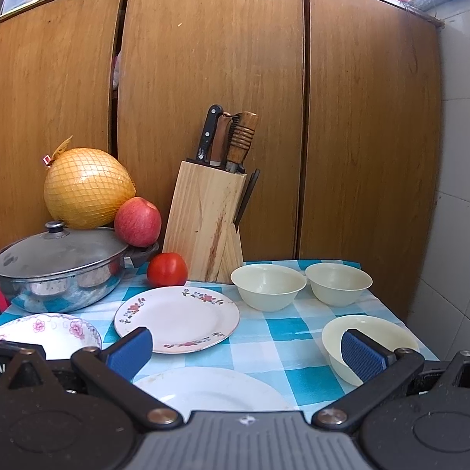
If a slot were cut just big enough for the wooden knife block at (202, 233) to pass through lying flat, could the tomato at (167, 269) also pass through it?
Yes.
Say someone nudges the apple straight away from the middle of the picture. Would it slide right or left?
Left.
